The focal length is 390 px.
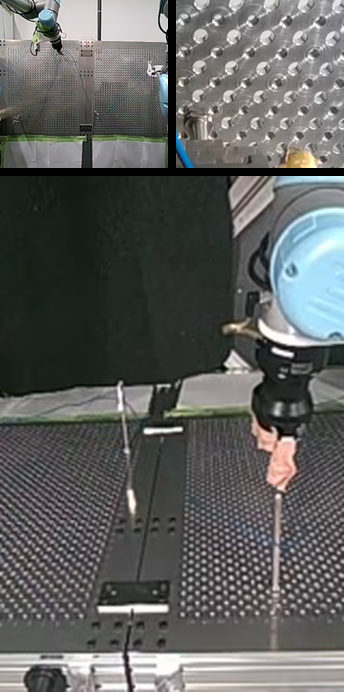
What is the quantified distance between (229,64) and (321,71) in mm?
59

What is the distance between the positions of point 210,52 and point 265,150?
0.08 m

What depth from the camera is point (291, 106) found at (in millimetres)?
263

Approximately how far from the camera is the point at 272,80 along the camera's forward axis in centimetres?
25.2

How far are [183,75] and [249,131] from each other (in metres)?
0.06

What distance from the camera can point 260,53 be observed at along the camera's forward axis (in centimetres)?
24.3

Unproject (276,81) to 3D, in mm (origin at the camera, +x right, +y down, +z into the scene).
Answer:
(10, -1, 253)

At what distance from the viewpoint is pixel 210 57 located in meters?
0.24

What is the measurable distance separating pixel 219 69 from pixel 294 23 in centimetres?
5.2

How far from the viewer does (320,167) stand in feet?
0.95

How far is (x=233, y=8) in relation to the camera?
0.748 feet

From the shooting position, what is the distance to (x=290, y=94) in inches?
10.21

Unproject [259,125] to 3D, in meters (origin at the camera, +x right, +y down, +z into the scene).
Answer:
(0.000, 0.029, 0.265)

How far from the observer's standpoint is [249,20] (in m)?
0.23

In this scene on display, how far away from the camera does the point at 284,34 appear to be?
24.0 centimetres

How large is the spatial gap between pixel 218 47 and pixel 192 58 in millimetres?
17

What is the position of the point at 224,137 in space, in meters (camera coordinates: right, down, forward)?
(-0.024, 0.037, 0.265)
